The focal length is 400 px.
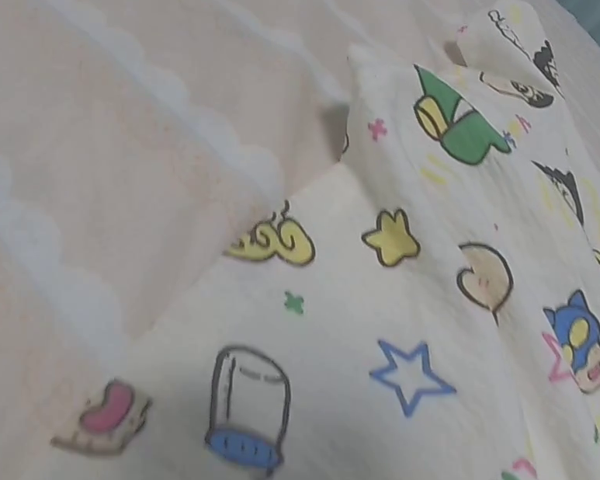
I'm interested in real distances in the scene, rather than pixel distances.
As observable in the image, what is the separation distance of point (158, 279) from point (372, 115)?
0.335 ft

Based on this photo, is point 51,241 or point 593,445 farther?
point 593,445

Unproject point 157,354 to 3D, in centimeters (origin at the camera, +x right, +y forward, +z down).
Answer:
(-3.7, 9.8, 2.9)

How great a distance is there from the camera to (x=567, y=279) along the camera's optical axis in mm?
176

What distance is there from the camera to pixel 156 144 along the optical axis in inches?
5.57

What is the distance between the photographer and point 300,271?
131 mm

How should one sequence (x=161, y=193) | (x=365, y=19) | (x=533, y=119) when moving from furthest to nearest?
1. (x=365, y=19)
2. (x=533, y=119)
3. (x=161, y=193)

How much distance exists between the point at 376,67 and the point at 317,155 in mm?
44

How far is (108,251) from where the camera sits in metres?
0.113

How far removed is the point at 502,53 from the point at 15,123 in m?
0.286

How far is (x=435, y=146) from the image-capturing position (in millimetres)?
169

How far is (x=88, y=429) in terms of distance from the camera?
0.081 meters

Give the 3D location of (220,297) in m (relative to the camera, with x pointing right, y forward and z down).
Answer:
(-0.023, 0.115, 0.016)

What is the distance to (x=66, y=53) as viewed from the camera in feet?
0.497

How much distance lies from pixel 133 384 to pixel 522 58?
299 millimetres

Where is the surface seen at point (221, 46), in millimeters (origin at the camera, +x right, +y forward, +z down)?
(-35, 190, -93)

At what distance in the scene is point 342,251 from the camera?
142 millimetres

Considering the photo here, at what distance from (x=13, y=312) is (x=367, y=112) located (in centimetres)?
14.0

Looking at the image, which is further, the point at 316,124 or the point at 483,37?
the point at 483,37

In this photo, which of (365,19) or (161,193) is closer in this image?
(161,193)

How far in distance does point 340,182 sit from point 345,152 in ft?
0.049

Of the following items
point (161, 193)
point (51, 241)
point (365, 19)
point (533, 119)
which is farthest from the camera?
point (365, 19)

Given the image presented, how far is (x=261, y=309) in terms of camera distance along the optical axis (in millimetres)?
117
